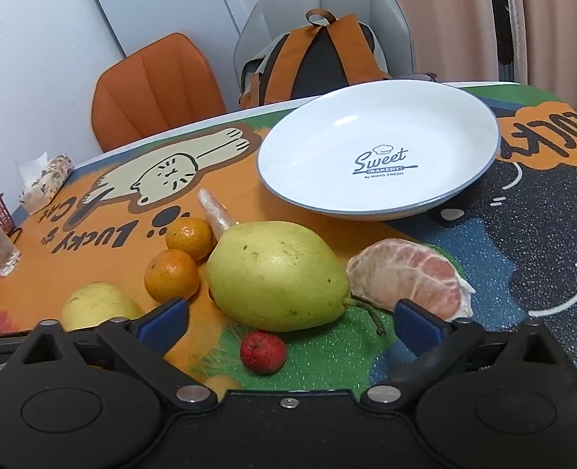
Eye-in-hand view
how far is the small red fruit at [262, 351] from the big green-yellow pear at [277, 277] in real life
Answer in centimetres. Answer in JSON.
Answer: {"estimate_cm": 4.5}
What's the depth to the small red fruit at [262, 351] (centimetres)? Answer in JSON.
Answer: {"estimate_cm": 17.0}
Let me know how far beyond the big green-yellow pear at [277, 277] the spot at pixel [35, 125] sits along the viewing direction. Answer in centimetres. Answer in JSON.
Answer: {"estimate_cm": 58.3}
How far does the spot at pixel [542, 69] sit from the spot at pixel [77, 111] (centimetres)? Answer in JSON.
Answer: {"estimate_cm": 197.5}
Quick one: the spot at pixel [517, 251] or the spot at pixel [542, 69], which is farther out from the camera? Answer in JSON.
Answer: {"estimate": "spot at pixel [542, 69]"}
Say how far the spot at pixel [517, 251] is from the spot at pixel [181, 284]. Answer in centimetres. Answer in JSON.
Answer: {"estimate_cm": 23.1}
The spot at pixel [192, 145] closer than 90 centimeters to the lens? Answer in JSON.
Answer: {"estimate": true}
